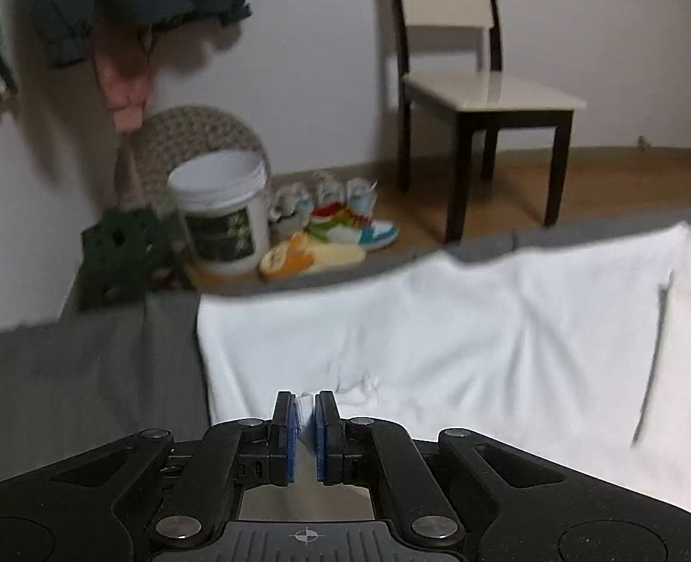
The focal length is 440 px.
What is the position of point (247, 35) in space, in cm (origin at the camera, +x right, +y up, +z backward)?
(-27.6, 74.4, -115.5)

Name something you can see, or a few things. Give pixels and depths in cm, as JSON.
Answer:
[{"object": "green crate", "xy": [121, 254], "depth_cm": 85.6}, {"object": "white shirt", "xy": [453, 336], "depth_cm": 27.3}, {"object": "white bucket", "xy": [220, 213], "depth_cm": 100.5}]

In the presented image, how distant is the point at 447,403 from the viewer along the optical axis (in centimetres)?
23.5

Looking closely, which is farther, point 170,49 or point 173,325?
point 170,49

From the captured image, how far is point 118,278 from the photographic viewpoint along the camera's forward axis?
0.83 m

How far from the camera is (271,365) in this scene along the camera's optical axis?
0.26m

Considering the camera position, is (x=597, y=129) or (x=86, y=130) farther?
(x=597, y=129)

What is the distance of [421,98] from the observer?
1122 mm

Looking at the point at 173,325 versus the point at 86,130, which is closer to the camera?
the point at 173,325

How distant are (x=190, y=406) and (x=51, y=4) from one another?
30.70 inches

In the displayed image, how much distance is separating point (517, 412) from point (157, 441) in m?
0.20

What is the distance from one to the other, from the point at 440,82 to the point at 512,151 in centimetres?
62.0

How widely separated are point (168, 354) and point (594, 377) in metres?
0.28

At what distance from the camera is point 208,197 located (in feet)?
3.21

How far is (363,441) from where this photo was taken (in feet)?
0.33

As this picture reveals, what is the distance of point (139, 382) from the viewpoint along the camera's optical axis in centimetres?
25.4

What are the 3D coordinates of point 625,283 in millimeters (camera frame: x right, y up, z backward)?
(232, 1, -309)

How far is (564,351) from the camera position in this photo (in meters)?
0.26
